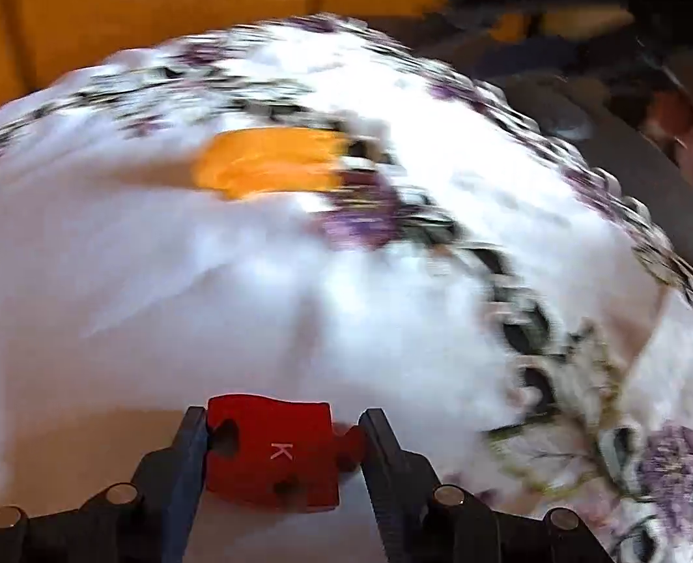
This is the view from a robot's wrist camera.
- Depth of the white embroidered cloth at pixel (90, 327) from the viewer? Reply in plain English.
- Along the camera's viewing axis, the white embroidered cloth at pixel (90, 327) is 132 millimetres out.
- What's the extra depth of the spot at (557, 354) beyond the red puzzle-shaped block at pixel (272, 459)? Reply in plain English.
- The depth offset of the spot at (557, 354) relative to the red puzzle-shaped block at pixel (272, 459) is 58 millimetres.
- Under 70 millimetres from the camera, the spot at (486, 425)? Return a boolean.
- False
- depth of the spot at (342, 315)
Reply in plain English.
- The image puts the spot at (342, 315) at a depth of 156 millimetres.
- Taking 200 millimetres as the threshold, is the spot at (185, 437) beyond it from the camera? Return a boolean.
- False
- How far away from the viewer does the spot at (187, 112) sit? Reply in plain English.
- The camera is separated from the spot at (187, 112) by 237 millimetres.
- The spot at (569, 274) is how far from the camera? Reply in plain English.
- The depth of the spot at (569, 274) is 193 millimetres.
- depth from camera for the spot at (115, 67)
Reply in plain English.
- The spot at (115, 67) has a depth from the camera of 274 millimetres.
